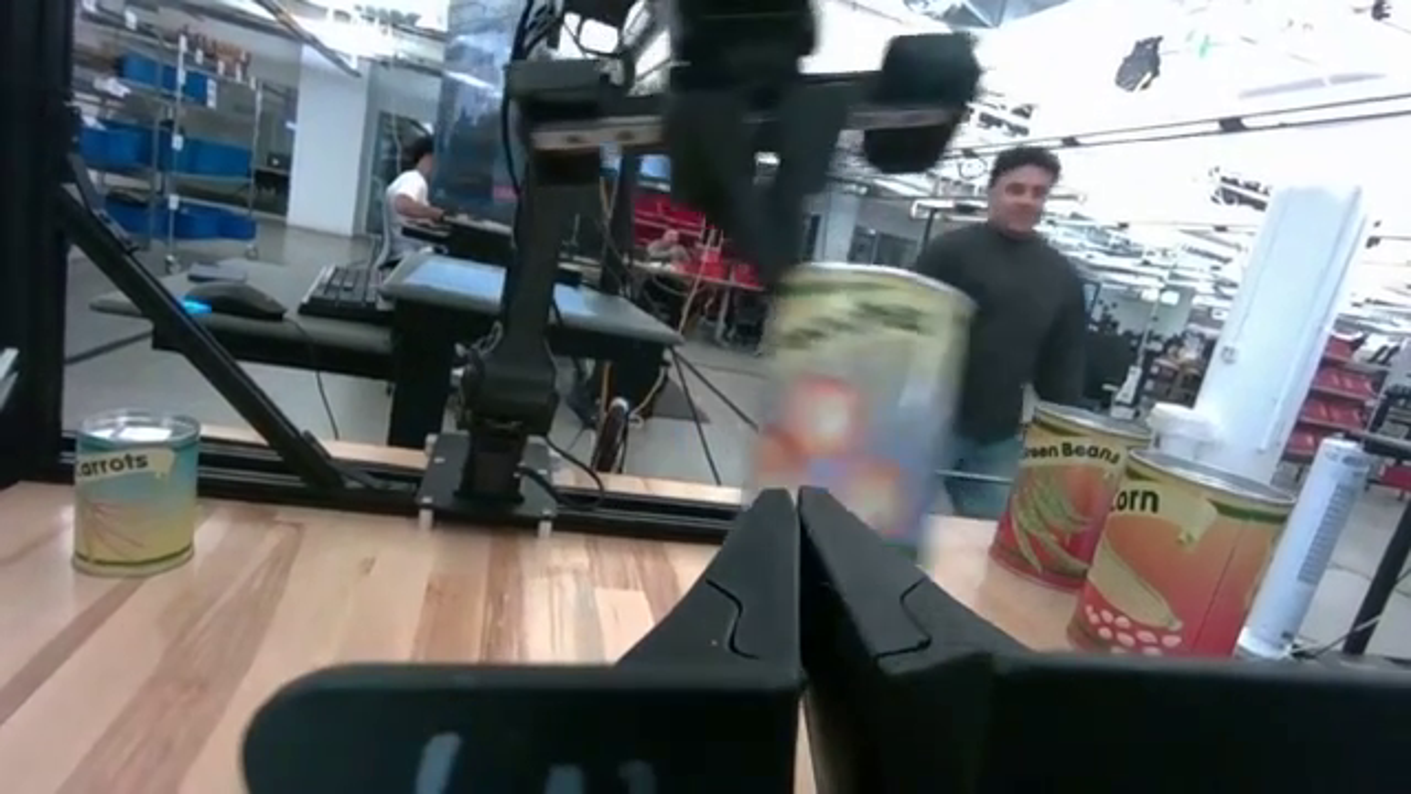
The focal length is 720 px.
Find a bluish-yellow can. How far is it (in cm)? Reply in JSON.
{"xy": [139, 448], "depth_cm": 47.8}
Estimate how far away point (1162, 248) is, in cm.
494.8
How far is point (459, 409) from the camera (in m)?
0.683
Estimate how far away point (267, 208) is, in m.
4.805
